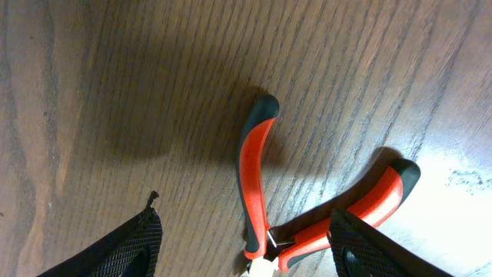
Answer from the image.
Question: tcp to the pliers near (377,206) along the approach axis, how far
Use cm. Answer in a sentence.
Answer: The forward distance from the fingertips along the gripper's axis to the pliers near (377,206) is 1.8 cm.

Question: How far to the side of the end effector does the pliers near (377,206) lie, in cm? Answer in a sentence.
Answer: Relative to the jaws, the side-to-side position of the pliers near (377,206) is 6.1 cm to the right.

